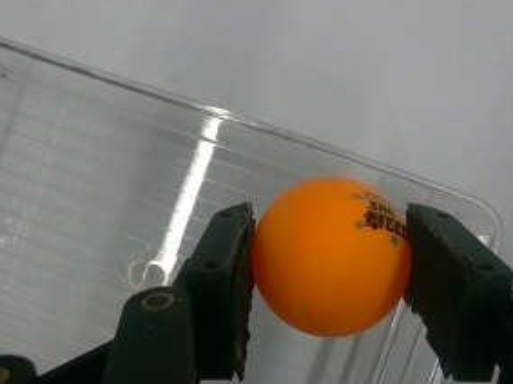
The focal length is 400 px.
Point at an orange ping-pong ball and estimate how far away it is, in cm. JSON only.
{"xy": [330, 258], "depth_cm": 7.6}
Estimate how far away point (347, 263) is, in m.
0.076
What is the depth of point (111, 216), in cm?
21.0
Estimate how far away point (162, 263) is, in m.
0.206
